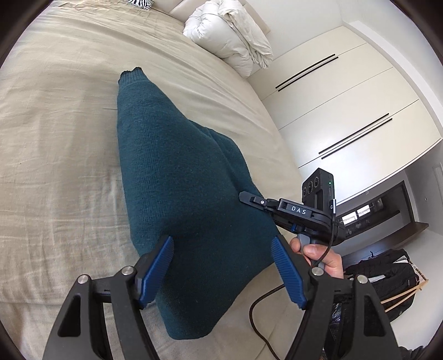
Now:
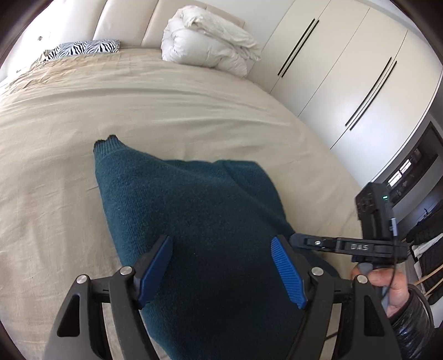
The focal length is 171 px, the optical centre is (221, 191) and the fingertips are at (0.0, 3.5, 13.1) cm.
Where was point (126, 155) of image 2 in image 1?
[150, 86]
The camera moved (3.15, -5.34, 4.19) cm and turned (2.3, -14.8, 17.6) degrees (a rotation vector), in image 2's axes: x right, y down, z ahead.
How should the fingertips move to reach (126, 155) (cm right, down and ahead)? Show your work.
Match in image 1: (150, 86)
Lens distortion: too large to triangulate
Depth by eye ≈ 16.2 cm
Right of the camera ≈ -10.2 cm
Down from the camera ≈ -3.9 cm
Offset = (right, down, depth) − fingertips = (-10.2, -3.9, 16.2) − (0.0, 3.5, 13.1) = (-10.2, -7.4, 3.1) cm
Would the fingertips close on that exact spot? no
